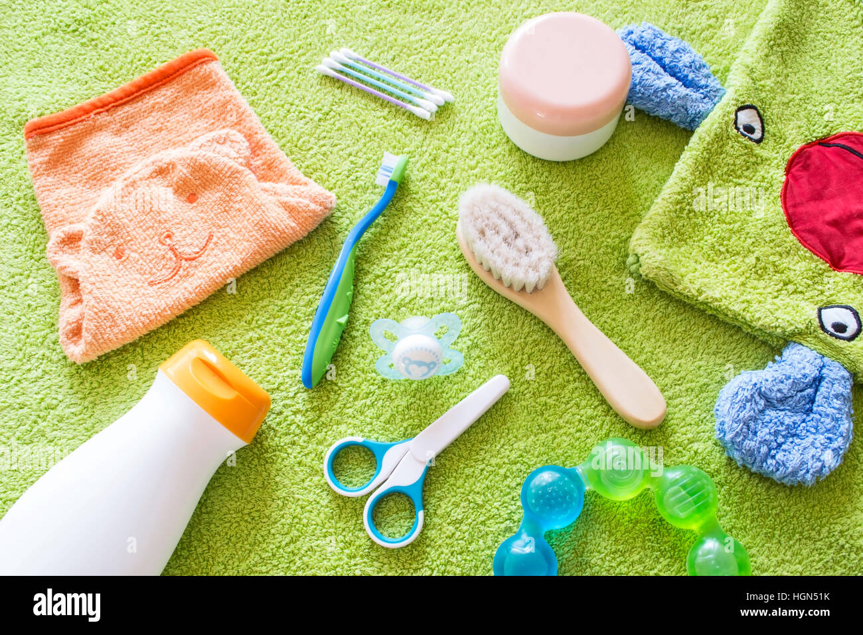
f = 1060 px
Prompt: How much is the width of the pink jar lid @ (564, 74)?
Response: 6.8cm.

Prompt: Report the longest visible dimension of the baby hairbrush @ (546, 295).
Response: 15.6cm.

Prompt: Can you estimate how wide the orange baby towel @ (158, 200) actually is?
Response: 14.0cm.

